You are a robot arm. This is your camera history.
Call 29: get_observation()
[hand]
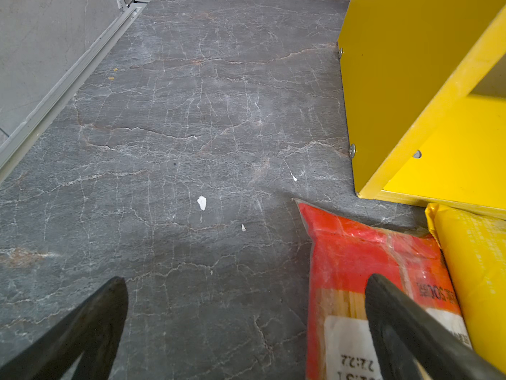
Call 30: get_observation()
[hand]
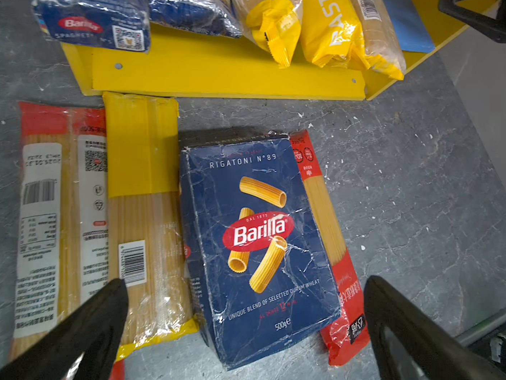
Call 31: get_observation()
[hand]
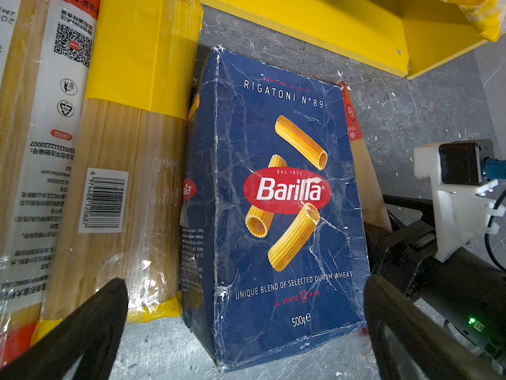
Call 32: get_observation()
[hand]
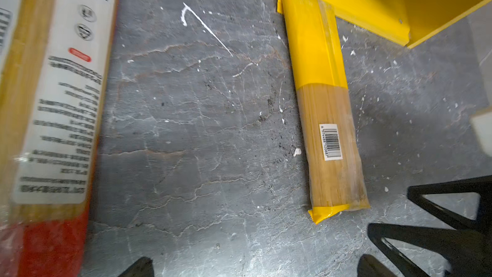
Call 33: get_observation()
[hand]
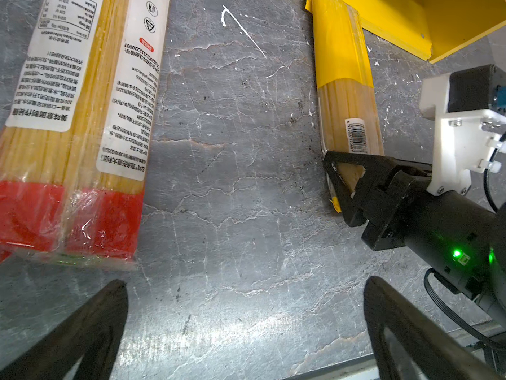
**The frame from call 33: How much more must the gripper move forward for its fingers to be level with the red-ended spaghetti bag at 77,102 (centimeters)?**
9.1

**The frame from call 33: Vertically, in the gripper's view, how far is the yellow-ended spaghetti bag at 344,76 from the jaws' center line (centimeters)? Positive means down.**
-4.0

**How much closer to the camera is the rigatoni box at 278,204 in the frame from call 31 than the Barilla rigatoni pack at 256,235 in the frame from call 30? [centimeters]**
8.0

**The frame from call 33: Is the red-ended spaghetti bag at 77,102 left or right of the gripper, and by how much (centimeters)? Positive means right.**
-10.5

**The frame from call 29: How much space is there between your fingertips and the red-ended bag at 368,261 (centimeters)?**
6.8

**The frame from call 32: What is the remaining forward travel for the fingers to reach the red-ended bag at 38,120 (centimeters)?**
6.5

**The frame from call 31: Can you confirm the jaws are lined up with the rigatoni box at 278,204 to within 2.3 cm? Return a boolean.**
false

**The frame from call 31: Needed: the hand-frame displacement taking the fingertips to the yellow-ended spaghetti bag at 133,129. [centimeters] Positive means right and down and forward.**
[-8.2, -2.5, 10.7]

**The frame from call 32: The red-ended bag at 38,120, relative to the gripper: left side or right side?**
left

